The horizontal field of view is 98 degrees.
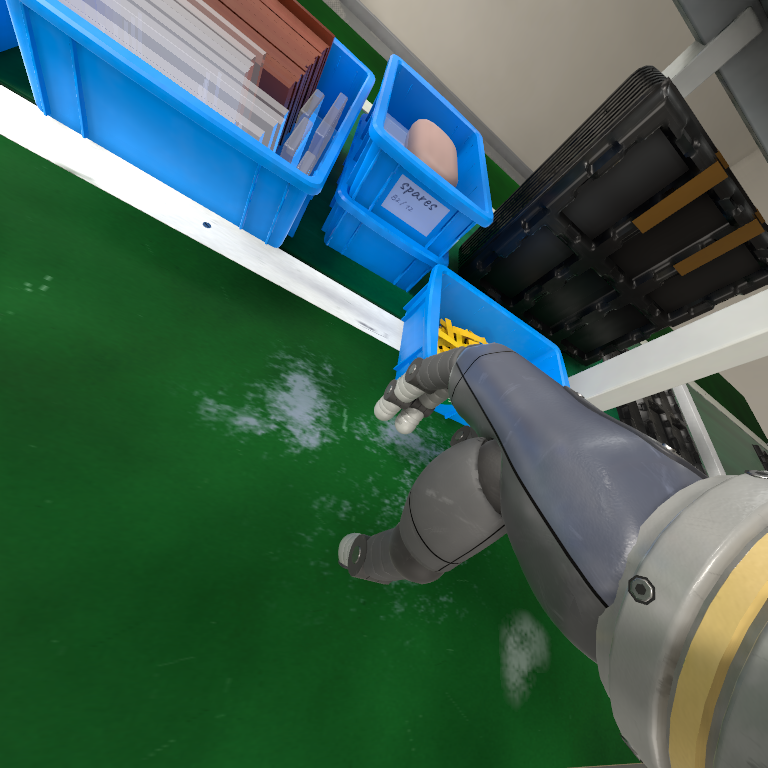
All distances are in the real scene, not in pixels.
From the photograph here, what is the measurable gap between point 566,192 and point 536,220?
4.0 centimetres

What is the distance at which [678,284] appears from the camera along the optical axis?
45.5 centimetres

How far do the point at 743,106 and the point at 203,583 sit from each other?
2.906ft

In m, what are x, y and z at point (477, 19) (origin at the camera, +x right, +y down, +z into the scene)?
(0.820, -3.195, 2.912)

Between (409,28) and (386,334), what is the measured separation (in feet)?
13.592

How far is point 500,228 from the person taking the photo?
43.1 cm

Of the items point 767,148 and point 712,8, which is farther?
point 767,148

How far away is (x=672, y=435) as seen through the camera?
69.6cm

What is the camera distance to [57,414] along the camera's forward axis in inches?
7.31

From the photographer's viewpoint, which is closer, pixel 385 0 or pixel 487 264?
pixel 487 264

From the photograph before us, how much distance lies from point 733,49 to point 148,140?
2.400ft

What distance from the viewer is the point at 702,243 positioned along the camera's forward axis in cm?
40.3

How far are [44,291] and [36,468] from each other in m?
0.111

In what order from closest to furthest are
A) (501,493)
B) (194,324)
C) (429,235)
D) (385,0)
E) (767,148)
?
1. (501,493)
2. (194,324)
3. (429,235)
4. (767,148)
5. (385,0)

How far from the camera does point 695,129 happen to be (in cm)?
32.0

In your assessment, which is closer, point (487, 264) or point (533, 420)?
point (533, 420)

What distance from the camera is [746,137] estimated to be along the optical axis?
330.5cm

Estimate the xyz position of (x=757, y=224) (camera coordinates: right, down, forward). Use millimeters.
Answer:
(416, -178, 370)

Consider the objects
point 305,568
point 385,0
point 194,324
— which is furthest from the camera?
point 385,0

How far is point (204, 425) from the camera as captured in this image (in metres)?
0.224

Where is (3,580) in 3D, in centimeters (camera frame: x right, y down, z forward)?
(-17.4, 9.0, 15.2)

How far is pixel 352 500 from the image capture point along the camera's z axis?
26.0cm

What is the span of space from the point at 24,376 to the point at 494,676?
1.251ft
